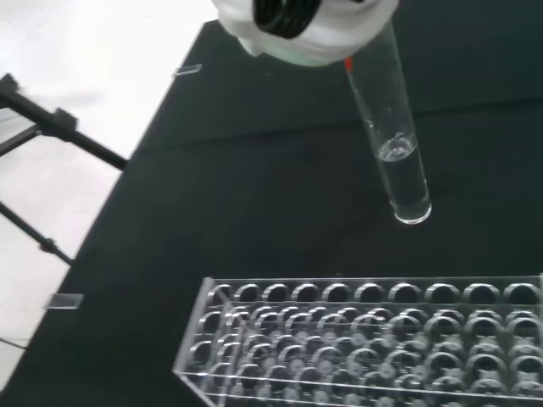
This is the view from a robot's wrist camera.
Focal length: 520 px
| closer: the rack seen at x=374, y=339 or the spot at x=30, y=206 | the rack seen at x=374, y=339 |
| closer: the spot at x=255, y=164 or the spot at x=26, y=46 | the spot at x=255, y=164 |
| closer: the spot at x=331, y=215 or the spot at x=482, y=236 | the spot at x=482, y=236 |
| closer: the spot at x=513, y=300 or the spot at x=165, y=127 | the spot at x=513, y=300 |
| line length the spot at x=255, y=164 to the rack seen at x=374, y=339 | 280 mm |
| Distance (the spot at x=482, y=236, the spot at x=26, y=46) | 3622 mm |
